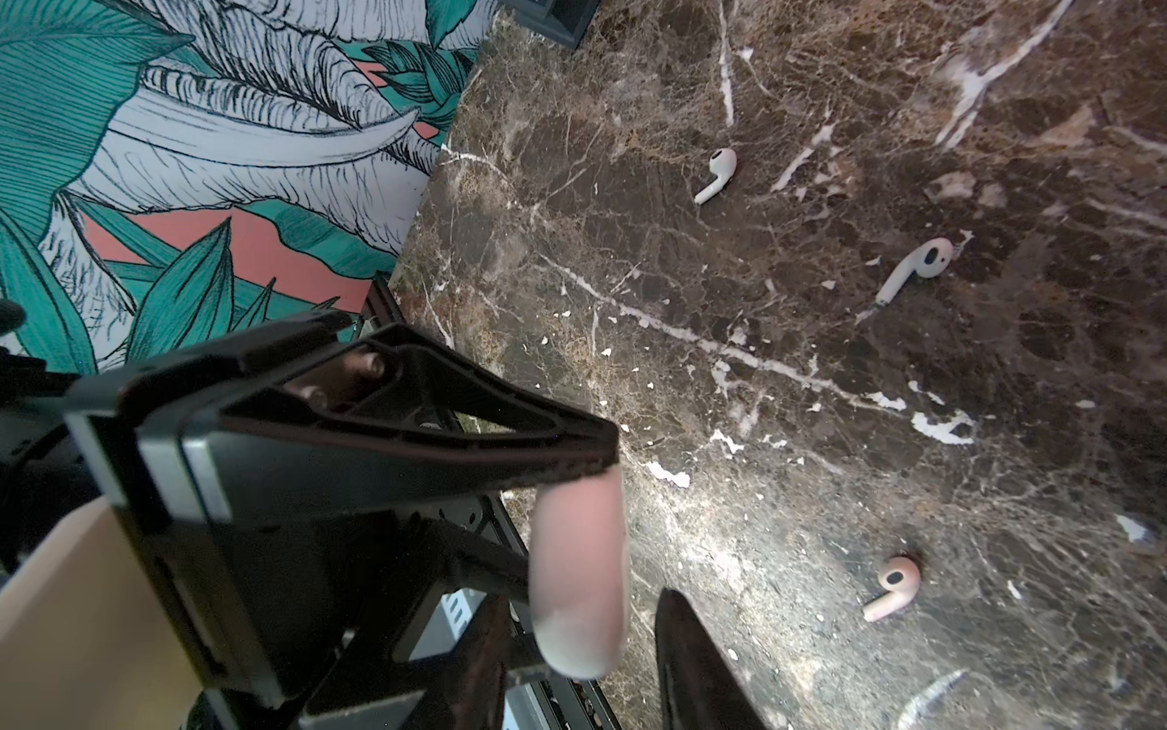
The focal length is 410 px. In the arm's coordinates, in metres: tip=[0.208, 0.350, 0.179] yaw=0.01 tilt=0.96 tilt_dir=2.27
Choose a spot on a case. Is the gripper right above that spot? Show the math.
Case: at (578, 569)
Spot straight below the gripper: (574, 612)
Error right in the picture ≈ 0.009 m
Error up in the picture ≈ 0.011 m
Picture right, in the arm's axes = (cos(yaw), sin(yaw)) = (cos(0.01), sin(0.01)) = (1.000, 0.010)
Picture up, in the arm's axes = (-sin(yaw), cos(yaw)) = (-0.010, 1.000)
Move = error right × picture right + error up × picture up = 0.009 × (1.000, 0.010) + 0.011 × (-0.010, 1.000) = (0.009, 0.011) m
New position = tip + move = (0.208, 0.350) + (0.009, 0.011) = (0.217, 0.361) m
Distance to move = √(0.009² + 0.011²) = 0.014 m
Lined up (within 0.02 m)? 0.014 < 0.02, so yes
